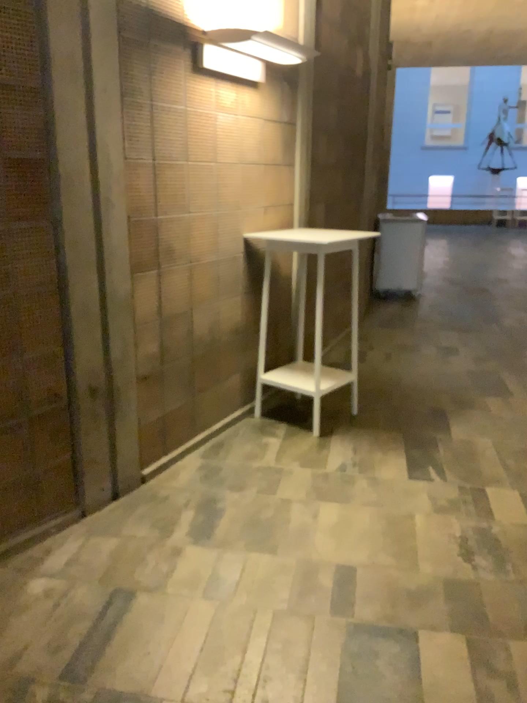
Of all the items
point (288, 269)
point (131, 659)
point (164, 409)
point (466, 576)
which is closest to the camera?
point (131, 659)

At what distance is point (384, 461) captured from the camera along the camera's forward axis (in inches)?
127

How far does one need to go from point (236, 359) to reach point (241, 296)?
39cm

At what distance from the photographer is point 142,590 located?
221 centimetres

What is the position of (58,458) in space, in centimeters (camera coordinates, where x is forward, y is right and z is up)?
(254, -88, -49)

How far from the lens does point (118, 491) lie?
2826mm

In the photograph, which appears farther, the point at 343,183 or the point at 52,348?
the point at 343,183

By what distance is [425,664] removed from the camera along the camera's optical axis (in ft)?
6.19

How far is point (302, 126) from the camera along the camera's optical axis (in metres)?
4.08

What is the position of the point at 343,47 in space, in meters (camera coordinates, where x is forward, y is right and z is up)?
(4.55, 0.62, 2.30)

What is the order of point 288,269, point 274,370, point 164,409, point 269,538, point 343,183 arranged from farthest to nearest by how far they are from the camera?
1. point 343,183
2. point 288,269
3. point 274,370
4. point 164,409
5. point 269,538

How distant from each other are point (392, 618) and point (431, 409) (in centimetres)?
205

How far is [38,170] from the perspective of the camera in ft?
7.27

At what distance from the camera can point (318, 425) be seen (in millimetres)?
3580

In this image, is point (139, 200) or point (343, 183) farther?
point (343, 183)

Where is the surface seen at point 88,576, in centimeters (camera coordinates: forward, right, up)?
(229, -68, -90)

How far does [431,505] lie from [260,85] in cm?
249

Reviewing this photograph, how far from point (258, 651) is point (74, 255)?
1.64 m

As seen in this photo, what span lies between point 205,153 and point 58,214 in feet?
3.35

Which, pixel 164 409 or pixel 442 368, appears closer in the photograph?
pixel 164 409

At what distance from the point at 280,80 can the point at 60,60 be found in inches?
70.3

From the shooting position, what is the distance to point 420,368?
4.71 metres

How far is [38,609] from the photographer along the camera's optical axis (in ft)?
6.93
